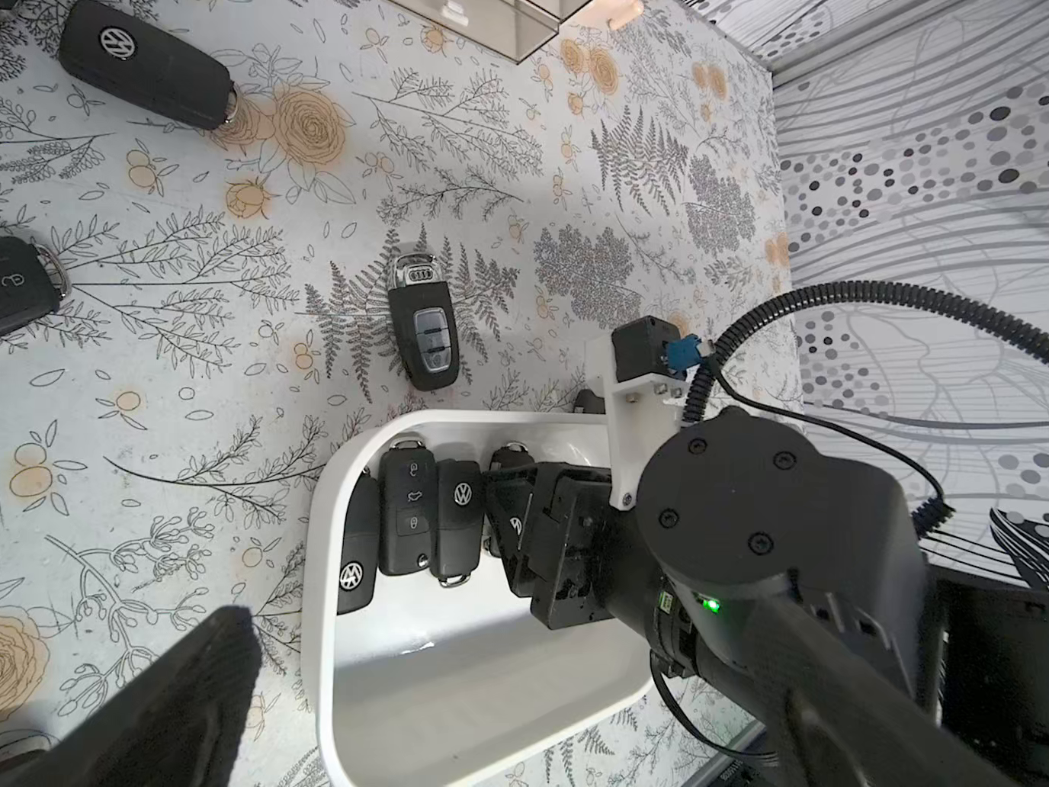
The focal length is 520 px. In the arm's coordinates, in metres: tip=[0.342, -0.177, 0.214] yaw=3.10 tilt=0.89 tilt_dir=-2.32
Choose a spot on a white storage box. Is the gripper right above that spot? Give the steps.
White storage box: at (447, 686)
Spot straight below the gripper: (233, 501)
Offset right in the picture ≈ 0.123 m
Offset up in the picture ≈ -0.109 m
Picture right, in the arm's axes = (cos(yaw), sin(yaw)) = (cos(3.10), sin(3.10)) = (-0.999, 0.042)
Picture up, in the arm's axes = (-sin(yaw), cos(yaw)) = (-0.042, -0.999)
Move = offset right * picture right + offset up * picture up = 0.123 * (-0.999, 0.042) + (-0.109) * (-0.042, -0.999) = (-0.118, 0.114) m
Goal = tip + move = (0.342, -0.177) + (-0.118, 0.114) = (0.224, -0.063) m
Distance to move = sqrt((-0.118)^2 + 0.114^2) = 0.164 m
Lined up (within 0.02 m)? 0.164 >= 0.02, so no
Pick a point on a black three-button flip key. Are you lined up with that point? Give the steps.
Black three-button flip key: at (360, 521)
Spot straight below the gripper: (233, 501)
Offset right in the picture ≈ 0.058 m
Offset up in the picture ≈ -0.013 m
Picture right, in the arm's axes = (cos(yaw), sin(yaw)) = (cos(3.10), sin(3.10)) = (-0.999, 0.042)
Picture up, in the arm's axes = (-sin(yaw), cos(yaw)) = (-0.042, -0.999)
Move = offset right * picture right + offset up * picture up = 0.058 * (-0.999, 0.042) + (-0.013) * (-0.042, -0.999) = (-0.057, 0.015) m
Goal = tip + move = (0.342, -0.177) + (-0.057, 0.015) = (0.285, -0.162) m
Distance to move = sqrt((-0.057)^2 + 0.015^2) = 0.059 m
Lined up (within 0.02 m)? 0.059 >= 0.02, so no
